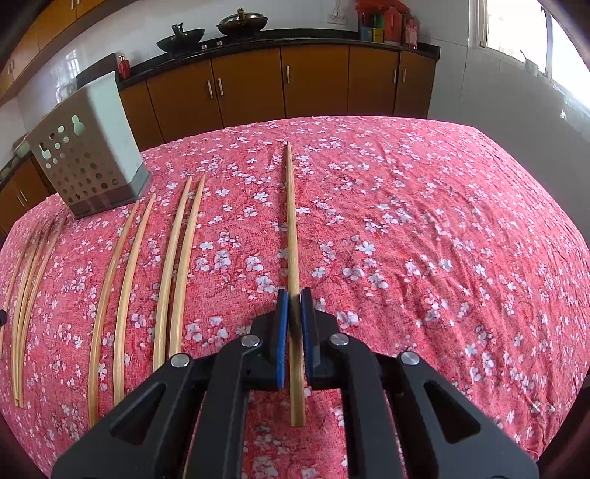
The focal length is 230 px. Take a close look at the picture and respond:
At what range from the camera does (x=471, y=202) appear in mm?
187

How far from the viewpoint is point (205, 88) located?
3.255 ft

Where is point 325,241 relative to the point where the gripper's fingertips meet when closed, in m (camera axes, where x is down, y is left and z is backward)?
(-0.035, -0.020, -0.032)

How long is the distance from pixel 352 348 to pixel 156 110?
1.447 m

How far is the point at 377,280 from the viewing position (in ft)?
0.451

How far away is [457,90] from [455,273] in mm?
1742

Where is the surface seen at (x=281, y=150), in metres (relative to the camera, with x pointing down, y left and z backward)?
(-0.104, 0.015, -0.251)

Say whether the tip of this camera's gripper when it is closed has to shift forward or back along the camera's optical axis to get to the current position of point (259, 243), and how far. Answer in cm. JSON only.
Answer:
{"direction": "forward", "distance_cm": 3.3}

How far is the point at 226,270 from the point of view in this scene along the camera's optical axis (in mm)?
148

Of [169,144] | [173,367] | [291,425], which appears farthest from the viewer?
[169,144]

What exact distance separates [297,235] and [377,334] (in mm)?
88

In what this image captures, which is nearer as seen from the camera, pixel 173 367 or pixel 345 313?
pixel 173 367

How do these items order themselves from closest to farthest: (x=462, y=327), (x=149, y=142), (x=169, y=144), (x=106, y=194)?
(x=462, y=327), (x=106, y=194), (x=169, y=144), (x=149, y=142)

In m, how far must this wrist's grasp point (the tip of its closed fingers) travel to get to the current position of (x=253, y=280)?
0.032

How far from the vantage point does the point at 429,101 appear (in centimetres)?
133.4

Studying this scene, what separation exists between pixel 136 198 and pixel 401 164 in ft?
0.996

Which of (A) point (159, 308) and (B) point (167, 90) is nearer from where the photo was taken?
(A) point (159, 308)

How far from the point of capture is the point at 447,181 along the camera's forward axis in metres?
0.214

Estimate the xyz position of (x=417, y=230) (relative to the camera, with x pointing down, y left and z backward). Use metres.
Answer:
(-0.008, -0.098, -0.164)

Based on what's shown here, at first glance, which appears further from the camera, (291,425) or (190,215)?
(190,215)

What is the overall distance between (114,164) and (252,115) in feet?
4.051

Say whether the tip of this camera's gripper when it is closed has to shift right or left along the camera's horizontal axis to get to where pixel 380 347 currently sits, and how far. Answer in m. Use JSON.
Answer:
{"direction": "right", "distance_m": 0.046}

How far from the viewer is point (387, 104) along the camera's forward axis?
1321 mm

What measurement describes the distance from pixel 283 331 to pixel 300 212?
113 mm

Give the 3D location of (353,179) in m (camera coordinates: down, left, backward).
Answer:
(-0.059, -0.057, -0.211)

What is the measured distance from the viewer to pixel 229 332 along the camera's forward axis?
12.0cm

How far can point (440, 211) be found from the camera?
17.8cm
